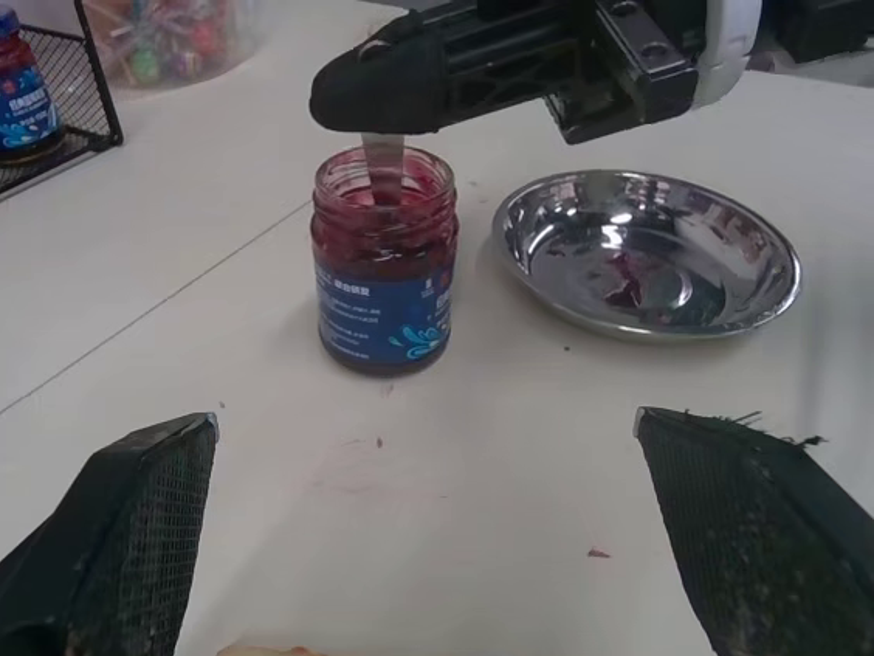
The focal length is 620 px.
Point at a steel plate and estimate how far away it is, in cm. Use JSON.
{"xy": [646, 253], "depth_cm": 31.8}
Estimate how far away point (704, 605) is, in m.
0.082
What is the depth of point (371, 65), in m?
0.175
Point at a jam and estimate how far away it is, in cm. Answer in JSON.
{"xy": [381, 245], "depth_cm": 21.4}
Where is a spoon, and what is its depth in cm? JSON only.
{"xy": [380, 151], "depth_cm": 21.4}
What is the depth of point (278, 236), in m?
0.341
